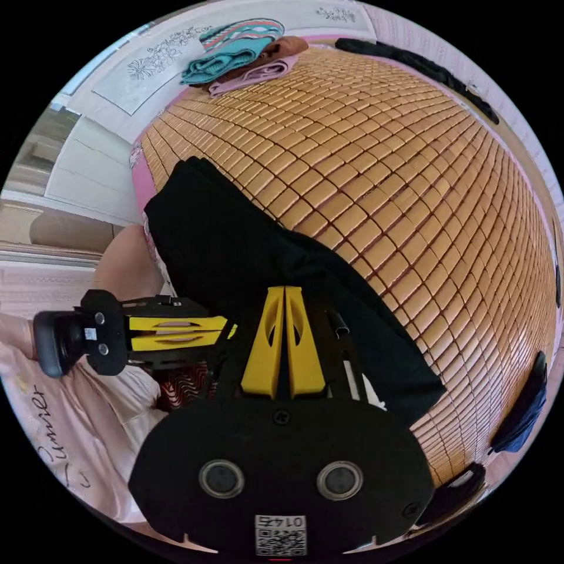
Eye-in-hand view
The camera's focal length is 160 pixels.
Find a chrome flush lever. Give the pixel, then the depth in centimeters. I can't find the chrome flush lever in this picture.
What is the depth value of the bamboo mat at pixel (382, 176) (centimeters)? It's roughly 16.4 cm from the lens.
